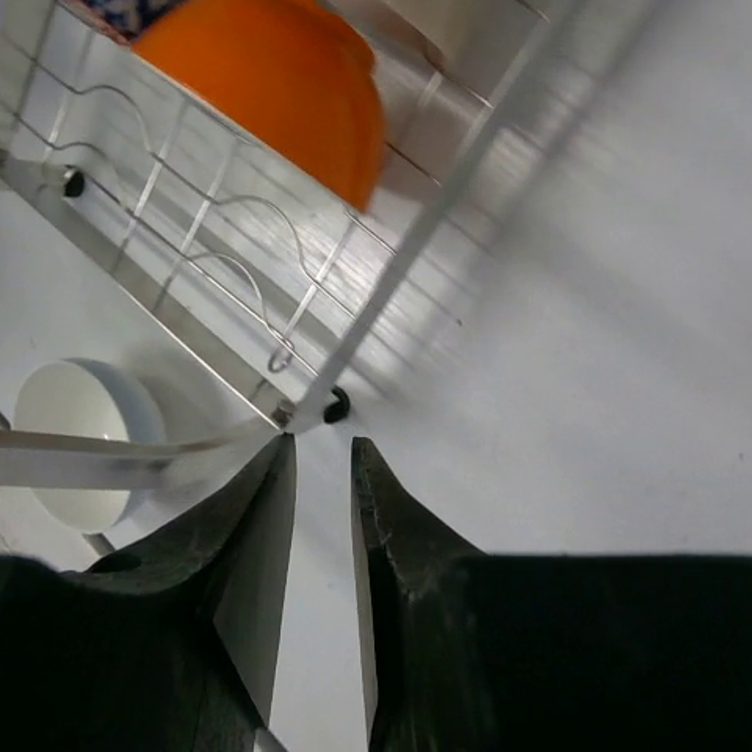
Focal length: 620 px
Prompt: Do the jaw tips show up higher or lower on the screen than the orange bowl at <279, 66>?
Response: lower

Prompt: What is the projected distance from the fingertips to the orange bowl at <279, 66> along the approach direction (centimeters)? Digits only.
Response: 14.7

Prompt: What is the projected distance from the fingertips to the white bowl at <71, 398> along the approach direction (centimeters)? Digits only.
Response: 16.8

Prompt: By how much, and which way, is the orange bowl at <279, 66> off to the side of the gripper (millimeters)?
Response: left by 19

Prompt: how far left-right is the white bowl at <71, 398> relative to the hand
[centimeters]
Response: left by 17.9

